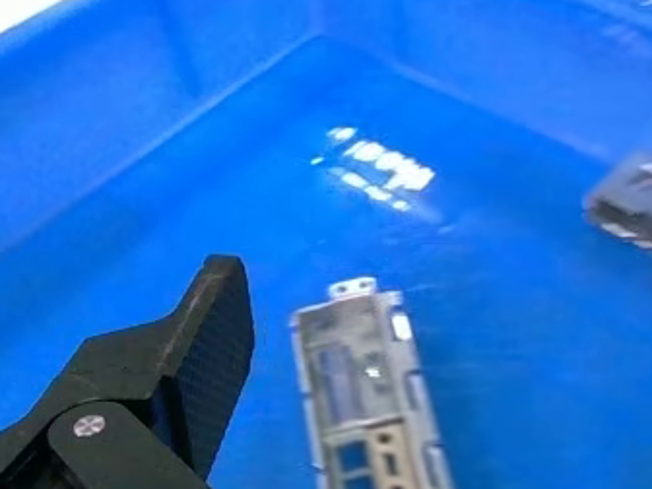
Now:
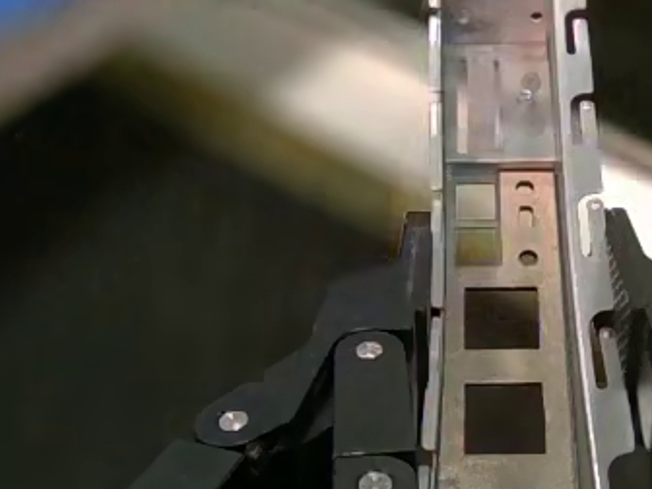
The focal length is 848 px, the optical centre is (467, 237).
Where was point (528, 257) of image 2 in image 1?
moved
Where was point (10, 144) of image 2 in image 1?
out of view
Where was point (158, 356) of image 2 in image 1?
out of view
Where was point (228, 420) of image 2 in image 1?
on the gripper
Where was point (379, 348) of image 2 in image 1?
on the gripper
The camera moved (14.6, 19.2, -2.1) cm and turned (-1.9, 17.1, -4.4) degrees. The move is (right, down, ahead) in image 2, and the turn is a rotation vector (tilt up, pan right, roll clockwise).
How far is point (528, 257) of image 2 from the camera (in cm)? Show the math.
In image 1: it moved, so can't triangulate
Depth by eye ≈ 16.6 cm
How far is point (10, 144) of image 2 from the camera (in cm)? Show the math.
In image 1: out of view, so can't triangulate
Depth by eye ≈ 47.3 cm
